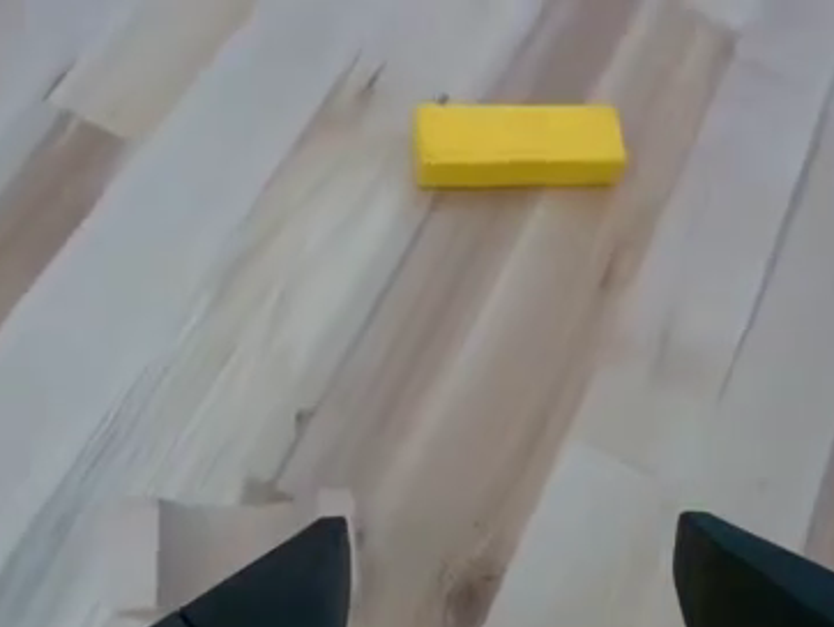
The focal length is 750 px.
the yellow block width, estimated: 30 mm
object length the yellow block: 77 mm
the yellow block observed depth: 263 mm
